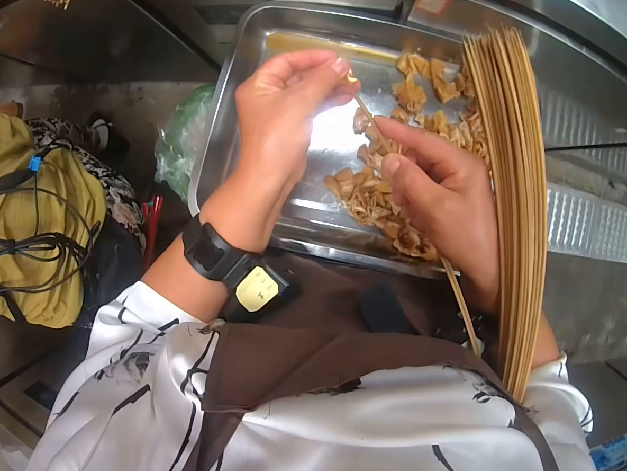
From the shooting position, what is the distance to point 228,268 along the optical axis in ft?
0.850

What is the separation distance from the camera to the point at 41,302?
0.449m

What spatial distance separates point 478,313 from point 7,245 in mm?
594

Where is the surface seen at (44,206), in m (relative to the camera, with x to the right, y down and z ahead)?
(-0.466, -0.042, 0.423)

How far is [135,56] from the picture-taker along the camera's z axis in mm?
901

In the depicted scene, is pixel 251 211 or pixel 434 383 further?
pixel 251 211

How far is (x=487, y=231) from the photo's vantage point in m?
0.205

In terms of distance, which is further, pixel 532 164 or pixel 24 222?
pixel 24 222

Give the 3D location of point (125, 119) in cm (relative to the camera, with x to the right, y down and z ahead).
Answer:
(-65.8, -39.9, 95.2)

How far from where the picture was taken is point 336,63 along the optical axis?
229 millimetres

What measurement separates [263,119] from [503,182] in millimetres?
175

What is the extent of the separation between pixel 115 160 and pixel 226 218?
91.0 centimetres

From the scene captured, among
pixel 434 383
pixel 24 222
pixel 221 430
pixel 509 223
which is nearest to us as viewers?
pixel 221 430

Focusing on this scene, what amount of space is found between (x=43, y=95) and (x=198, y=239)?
1.407 m

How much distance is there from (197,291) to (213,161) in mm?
151

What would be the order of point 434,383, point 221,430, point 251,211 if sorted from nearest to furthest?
point 221,430
point 434,383
point 251,211

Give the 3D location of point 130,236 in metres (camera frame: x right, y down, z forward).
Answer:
(-0.378, 0.007, 0.599)

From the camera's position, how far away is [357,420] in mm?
145

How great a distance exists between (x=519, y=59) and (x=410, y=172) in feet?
0.397

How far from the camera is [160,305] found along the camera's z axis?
253 mm

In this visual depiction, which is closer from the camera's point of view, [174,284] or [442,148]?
[442,148]

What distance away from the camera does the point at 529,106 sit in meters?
0.174

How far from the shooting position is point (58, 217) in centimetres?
44.2
